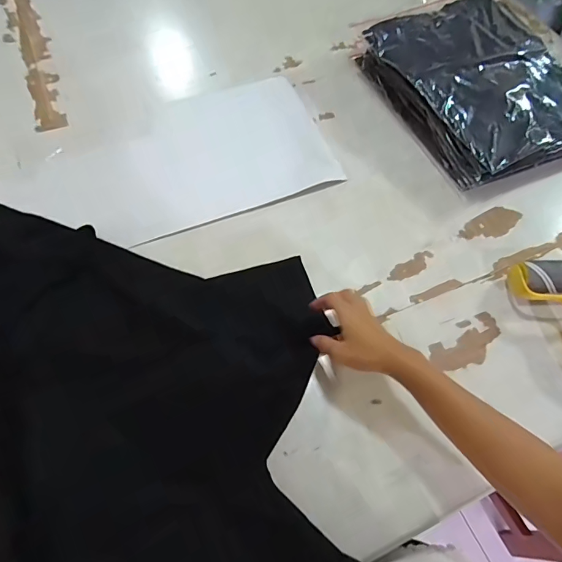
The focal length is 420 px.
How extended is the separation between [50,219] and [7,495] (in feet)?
1.117

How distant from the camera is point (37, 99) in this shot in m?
0.731

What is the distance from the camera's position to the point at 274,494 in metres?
0.420

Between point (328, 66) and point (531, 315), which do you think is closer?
point (531, 315)

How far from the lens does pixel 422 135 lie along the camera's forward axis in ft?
2.213

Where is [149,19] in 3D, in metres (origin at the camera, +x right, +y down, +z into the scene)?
(-0.263, -0.528, 0.878)

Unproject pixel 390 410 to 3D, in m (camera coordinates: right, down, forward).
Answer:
(0.124, 0.147, 0.463)

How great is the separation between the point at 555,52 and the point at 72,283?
3.151ft

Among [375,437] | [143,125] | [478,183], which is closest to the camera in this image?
[375,437]

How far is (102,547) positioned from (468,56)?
0.825 meters

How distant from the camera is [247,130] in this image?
2.262 ft

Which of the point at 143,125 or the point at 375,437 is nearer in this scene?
the point at 375,437

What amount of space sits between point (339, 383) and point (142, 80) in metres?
0.633

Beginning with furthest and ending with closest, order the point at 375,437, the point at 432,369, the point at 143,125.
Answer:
the point at 143,125
the point at 375,437
the point at 432,369

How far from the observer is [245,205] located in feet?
2.025

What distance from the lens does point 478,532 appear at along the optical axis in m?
0.480

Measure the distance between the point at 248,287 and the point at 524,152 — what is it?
0.456m

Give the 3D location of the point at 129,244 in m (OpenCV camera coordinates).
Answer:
(-0.204, -0.048, 0.581)

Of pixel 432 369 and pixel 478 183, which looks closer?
pixel 432 369

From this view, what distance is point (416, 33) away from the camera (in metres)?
0.725

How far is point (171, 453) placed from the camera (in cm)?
43.3

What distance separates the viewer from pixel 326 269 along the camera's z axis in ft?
1.811

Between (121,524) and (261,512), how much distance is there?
5.14 inches
